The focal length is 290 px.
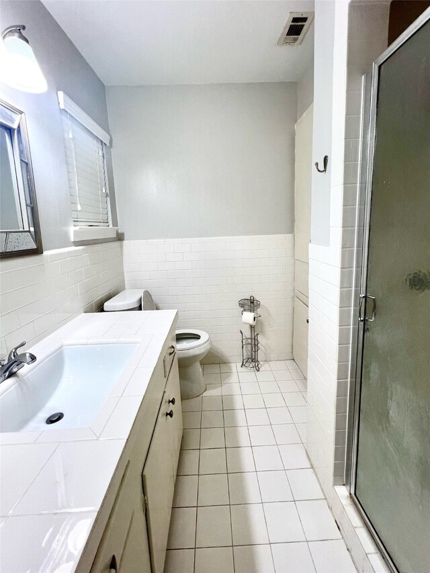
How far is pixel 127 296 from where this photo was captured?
84.7 inches

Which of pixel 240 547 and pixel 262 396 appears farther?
pixel 262 396

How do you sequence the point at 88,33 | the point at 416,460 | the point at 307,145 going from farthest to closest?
the point at 307,145, the point at 88,33, the point at 416,460

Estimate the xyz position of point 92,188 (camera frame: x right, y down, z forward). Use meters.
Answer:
(-0.87, -0.69, 2.04)

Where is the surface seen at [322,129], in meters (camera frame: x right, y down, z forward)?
(0.48, -0.70, 1.30)

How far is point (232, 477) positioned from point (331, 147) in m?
1.66

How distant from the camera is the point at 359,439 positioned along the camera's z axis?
121 cm

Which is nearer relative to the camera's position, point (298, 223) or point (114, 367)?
point (114, 367)

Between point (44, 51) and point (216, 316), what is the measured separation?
210 centimetres

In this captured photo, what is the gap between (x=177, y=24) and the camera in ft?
5.40

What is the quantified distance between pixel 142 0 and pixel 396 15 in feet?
3.96

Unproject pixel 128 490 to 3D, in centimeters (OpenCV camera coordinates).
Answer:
(-21, 50, 70)

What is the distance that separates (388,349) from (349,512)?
74 cm

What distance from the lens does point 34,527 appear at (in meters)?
0.49

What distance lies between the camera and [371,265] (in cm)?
108

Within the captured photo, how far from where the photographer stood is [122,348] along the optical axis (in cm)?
124

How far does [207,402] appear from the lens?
2.18 meters

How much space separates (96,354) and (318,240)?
3.74 ft

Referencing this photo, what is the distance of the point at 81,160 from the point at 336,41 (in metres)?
1.56

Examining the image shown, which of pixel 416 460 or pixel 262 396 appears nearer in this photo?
pixel 416 460

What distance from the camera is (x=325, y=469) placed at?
1389 millimetres

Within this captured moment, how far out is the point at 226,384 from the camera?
2.42 m

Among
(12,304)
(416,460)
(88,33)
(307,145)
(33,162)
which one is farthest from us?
(307,145)
